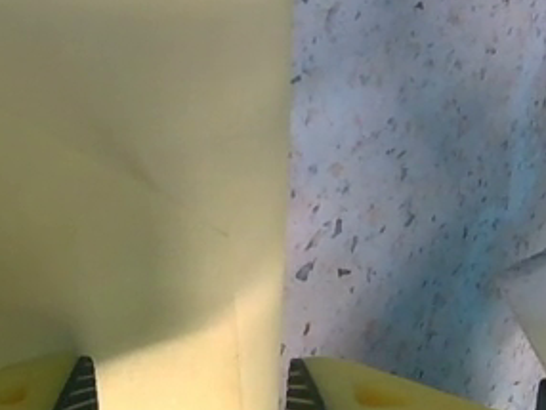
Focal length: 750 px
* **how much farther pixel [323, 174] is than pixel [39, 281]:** 1.5 inches.
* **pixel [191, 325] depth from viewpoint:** 4.2 inches.
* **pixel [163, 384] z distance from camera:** 4.2 inches.
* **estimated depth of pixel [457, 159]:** 6.2 inches.
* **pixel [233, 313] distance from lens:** 4.4 inches.
